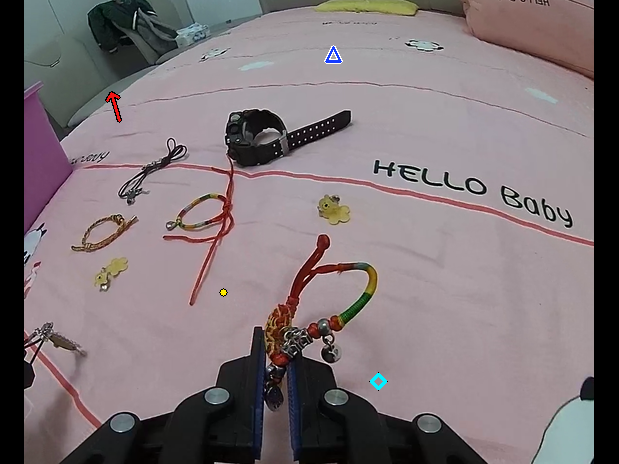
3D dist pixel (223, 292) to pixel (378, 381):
11.0 cm
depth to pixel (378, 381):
13.4 cm
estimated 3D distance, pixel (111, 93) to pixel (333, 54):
98.9 cm
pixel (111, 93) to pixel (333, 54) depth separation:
40.7 cm
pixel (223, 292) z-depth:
18.3 cm
